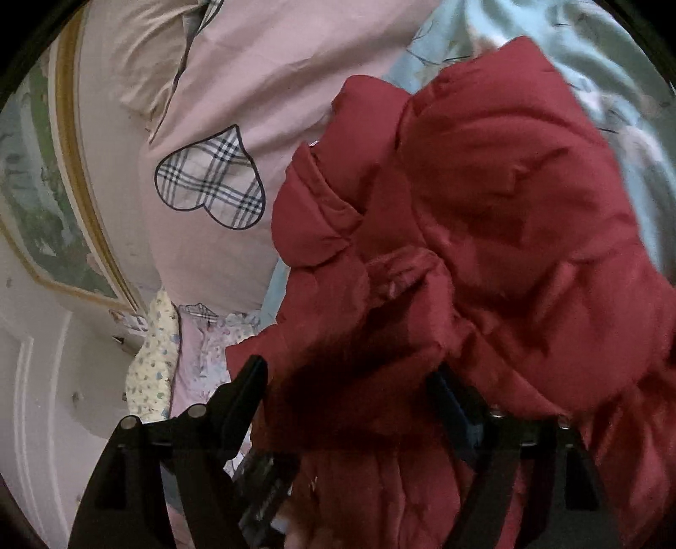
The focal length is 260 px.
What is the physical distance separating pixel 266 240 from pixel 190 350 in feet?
1.776

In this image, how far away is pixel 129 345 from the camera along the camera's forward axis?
2069 millimetres

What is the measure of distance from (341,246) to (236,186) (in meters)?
0.207

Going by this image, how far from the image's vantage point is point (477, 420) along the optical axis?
0.068m

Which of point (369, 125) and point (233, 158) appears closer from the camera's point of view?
point (369, 125)

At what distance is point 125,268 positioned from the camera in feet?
3.081

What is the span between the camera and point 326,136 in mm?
223

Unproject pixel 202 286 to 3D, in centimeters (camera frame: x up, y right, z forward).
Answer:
(0.8, -36.7, 61.2)

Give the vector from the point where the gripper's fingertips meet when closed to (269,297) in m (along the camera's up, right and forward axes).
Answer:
(0.015, -0.176, 0.480)

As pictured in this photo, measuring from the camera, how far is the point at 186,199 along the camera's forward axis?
0.365 meters

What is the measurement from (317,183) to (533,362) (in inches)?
9.72

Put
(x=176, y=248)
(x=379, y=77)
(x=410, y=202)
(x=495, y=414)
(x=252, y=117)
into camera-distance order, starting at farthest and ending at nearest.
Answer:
(x=176, y=248) → (x=252, y=117) → (x=379, y=77) → (x=410, y=202) → (x=495, y=414)

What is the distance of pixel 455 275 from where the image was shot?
12.9 centimetres

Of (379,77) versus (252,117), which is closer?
(379,77)

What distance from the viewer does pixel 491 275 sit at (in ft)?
0.349

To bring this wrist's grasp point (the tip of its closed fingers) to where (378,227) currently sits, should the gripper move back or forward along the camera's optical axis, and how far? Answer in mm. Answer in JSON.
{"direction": "forward", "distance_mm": 56}

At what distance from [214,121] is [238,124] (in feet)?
0.117

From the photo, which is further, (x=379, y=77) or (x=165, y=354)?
(x=165, y=354)

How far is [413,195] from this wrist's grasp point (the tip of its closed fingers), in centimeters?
10.7

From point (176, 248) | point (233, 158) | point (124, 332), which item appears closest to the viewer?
point (233, 158)

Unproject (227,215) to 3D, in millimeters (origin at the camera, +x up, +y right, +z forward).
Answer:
(126, -196, 402)

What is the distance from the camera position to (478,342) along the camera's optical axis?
11.1 centimetres

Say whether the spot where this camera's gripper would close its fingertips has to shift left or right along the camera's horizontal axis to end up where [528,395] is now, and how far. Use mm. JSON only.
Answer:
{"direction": "right", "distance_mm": 73}

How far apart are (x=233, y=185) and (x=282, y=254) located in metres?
0.141

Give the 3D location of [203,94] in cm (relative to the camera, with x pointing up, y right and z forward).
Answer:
(25.2, -18.0, 23.0)

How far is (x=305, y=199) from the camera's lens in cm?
28.5

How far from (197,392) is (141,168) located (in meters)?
0.659
